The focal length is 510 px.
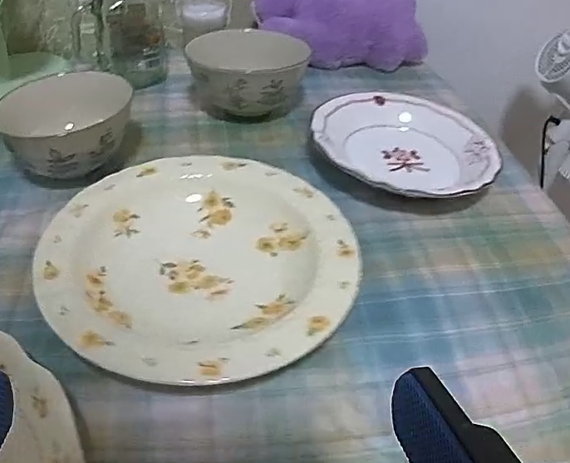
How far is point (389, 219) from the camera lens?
40.1 centimetres

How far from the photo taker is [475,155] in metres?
0.447

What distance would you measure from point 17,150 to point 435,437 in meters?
0.366

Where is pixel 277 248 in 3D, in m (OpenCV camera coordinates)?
(-0.005, 0.011, 0.348)

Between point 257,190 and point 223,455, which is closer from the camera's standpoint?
point 223,455

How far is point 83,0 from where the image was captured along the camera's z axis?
1.942 feet

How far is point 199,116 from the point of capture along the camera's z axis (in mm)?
509

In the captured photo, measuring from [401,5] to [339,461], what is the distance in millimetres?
563

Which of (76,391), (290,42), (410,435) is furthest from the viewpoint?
(290,42)

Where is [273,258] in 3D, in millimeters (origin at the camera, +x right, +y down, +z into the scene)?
(-7, 18, 344)

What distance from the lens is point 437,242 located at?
384 millimetres

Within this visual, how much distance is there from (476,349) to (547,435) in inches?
2.91

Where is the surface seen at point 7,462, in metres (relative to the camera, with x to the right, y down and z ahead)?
(-0.135, 0.118, 0.210)

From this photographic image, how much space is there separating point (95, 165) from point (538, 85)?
0.769m

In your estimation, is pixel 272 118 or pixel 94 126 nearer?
pixel 94 126

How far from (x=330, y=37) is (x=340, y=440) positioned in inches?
19.13

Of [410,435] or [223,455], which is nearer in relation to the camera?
[410,435]

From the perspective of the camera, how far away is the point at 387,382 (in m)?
0.285

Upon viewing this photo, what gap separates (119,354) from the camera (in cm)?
24.6

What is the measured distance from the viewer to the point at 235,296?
31.9 cm

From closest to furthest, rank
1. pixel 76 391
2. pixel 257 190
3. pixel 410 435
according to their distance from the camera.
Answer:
pixel 410 435, pixel 76 391, pixel 257 190

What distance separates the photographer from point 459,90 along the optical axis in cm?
79.1

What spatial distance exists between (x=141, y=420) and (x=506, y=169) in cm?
40.4
